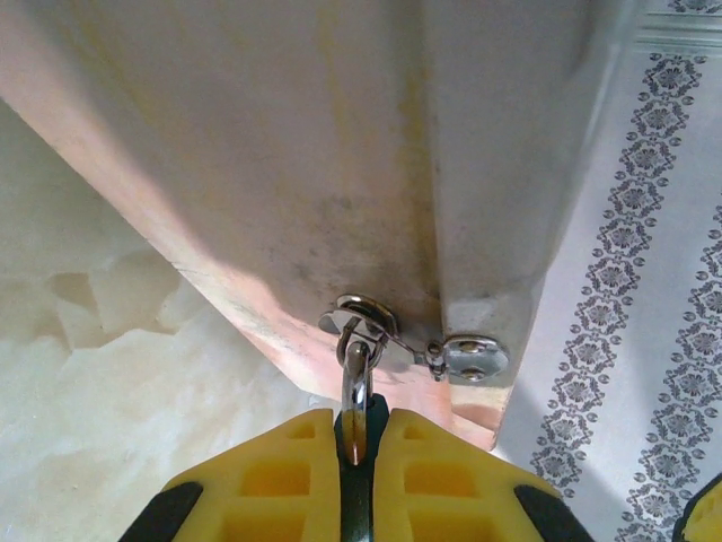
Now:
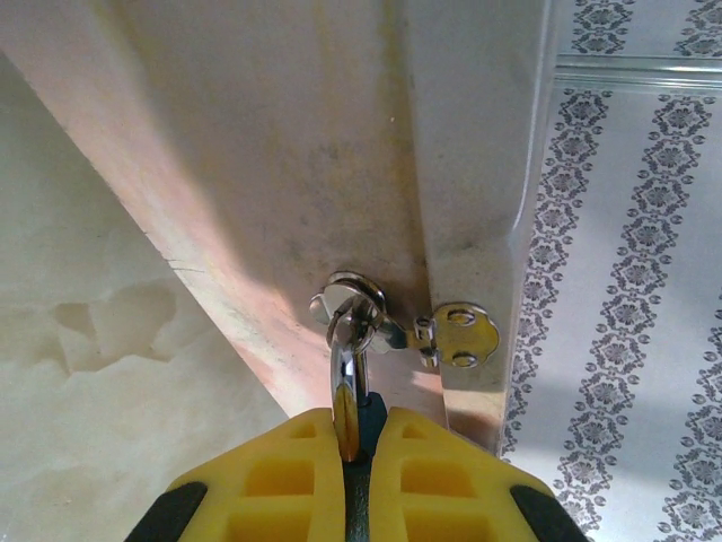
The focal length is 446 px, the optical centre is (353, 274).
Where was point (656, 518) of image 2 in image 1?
[632, 470]
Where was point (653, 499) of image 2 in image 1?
[631, 453]
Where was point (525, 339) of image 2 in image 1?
hidden
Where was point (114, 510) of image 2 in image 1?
[123, 492]
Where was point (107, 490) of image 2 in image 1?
[116, 472]
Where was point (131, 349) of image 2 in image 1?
[135, 322]
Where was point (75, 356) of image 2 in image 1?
[76, 331]
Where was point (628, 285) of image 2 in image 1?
[613, 248]
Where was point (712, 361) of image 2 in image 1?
[690, 321]
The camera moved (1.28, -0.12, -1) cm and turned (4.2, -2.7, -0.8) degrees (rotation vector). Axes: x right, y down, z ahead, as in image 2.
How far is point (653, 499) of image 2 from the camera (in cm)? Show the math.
In image 1: (631, 453)
Lens distortion: small
Corrected for the turn = (631, 453) rotated by (-4.2, 2.7, 0.8) degrees = (668, 503)
Parallax in x = 668 − 653 = 15 px
Pixels from centre = 668 − 353 = 315 px
Depth = (focal length × move right − pixels from centre × move ahead) / parallax = (446 × 1.28 − 315 × (-1)) / 15 = (570.88 − (-315)) / 15 = 885.88 / 15 = 59.1 cm
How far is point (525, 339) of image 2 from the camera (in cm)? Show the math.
In image 1: hidden, so can't triangulate
Depth ≈ 69.4 cm
